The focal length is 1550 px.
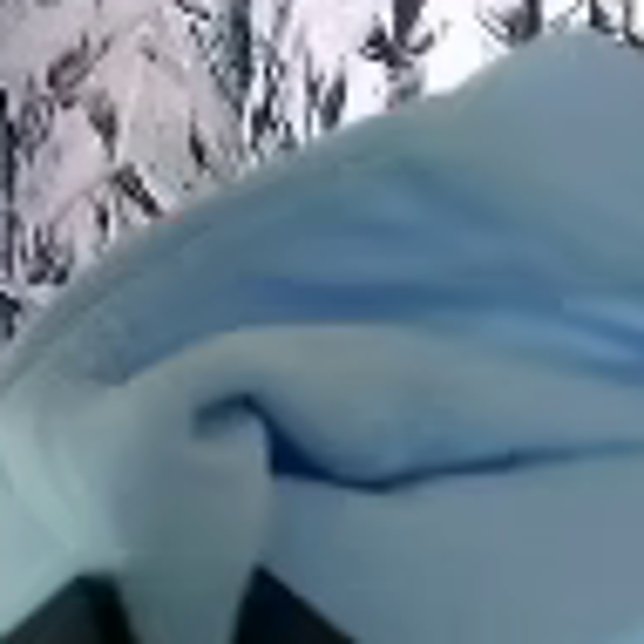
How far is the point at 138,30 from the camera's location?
39.1 cm

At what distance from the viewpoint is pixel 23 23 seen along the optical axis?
413 millimetres

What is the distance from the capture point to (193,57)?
1.251ft

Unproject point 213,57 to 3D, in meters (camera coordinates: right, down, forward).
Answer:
(-0.026, -0.064, 0.378)

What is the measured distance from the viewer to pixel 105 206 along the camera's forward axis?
397 millimetres

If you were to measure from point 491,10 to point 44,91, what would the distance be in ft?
0.424

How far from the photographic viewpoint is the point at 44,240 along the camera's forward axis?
40.8 centimetres

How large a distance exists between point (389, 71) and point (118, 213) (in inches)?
3.30

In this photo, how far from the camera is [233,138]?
374 millimetres

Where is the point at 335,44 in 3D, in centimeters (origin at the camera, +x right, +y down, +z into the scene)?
(0.3, -6.3, 35.9)

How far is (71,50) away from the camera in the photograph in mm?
403

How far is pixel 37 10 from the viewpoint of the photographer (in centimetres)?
41.0

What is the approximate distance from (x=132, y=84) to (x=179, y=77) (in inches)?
0.59

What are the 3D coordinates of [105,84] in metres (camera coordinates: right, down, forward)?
(-0.055, -0.061, 0.397)

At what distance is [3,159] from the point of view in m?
0.416

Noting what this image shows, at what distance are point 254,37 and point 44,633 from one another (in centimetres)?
25.7
